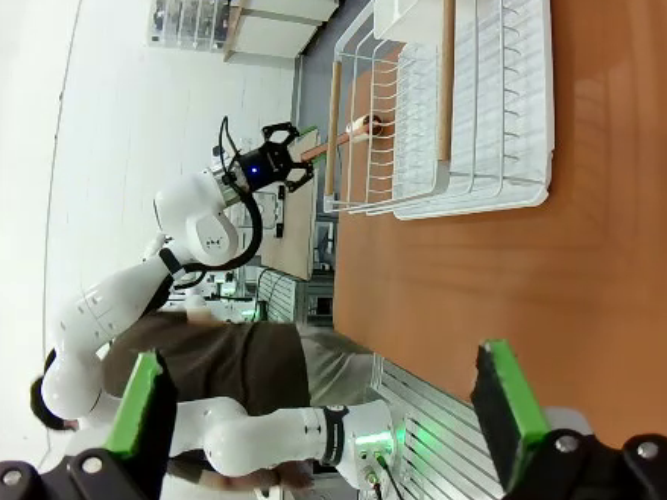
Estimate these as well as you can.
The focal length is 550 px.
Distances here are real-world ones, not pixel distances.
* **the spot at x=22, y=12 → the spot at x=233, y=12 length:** 1.61m
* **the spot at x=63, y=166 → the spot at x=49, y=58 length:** 0.80m
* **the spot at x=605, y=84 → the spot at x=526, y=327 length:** 0.28m
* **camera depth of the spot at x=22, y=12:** 3.32m
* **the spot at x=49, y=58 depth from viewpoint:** 3.41m
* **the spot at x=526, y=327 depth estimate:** 0.61m
